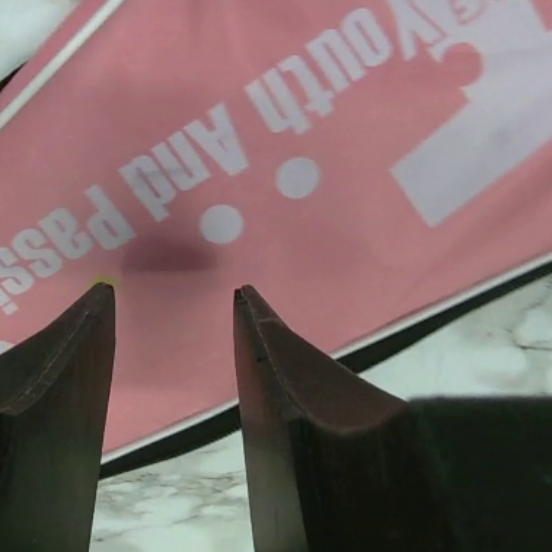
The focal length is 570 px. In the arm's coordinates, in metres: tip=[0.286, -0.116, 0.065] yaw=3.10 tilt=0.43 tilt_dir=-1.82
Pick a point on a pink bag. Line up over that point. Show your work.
Pink bag: at (351, 92)
Where the gripper would land: (170, 256)
Error right in the image ~ 0.049 m
Error up in the image ~ 0.047 m
Image right, in the arm's axes = (cos(yaw), sin(yaw)) = (cos(3.10), sin(3.10)) = (-0.999, 0.042)
Image up, in the arm's axes = (-sin(yaw), cos(yaw)) = (-0.042, -0.999)
Move = error right * image right + error up * image up = 0.049 * (-0.999, 0.042) + 0.047 * (-0.042, -0.999) = (-0.051, -0.045) m
New position = tip + move = (0.286, -0.116) + (-0.051, -0.045) = (0.235, -0.161) m
Length of the move = sqrt((-0.051)**2 + (-0.045)**2) = 0.068 m
Lined up to begin with (within 0.02 m)? 0.068 >= 0.02, so no
